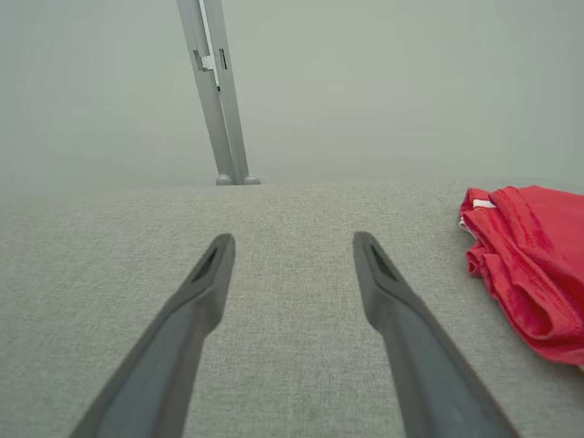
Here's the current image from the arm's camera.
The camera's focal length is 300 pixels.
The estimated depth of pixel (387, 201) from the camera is 33.4 cm.
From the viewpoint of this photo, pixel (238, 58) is 56.8 cm away.
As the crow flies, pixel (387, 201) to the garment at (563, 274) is 16.9 cm.
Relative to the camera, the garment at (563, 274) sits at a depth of 18.7 cm.
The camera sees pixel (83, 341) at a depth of 20.0 cm.
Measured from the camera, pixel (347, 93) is 58.7 cm away.
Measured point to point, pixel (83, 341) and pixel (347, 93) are 56.6 cm apart.
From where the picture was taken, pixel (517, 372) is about 17.2 cm away.
